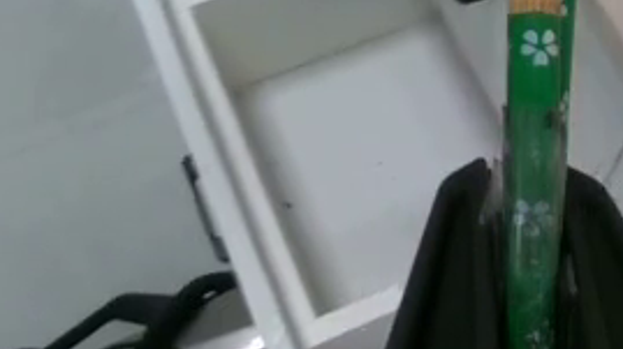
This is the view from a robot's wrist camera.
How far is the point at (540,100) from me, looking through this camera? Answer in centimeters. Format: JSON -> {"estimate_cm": 9.0}
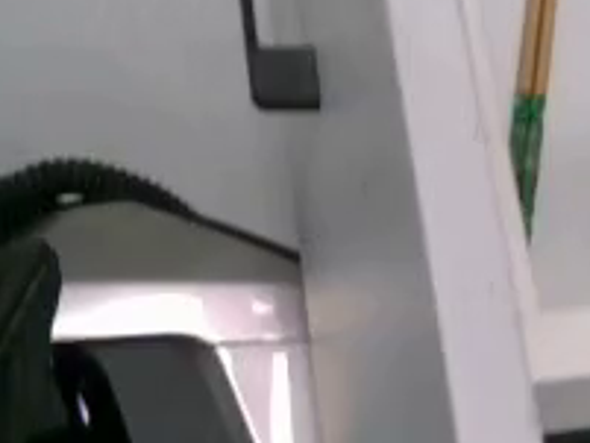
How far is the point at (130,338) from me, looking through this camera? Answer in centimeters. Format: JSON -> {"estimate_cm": 49.3}
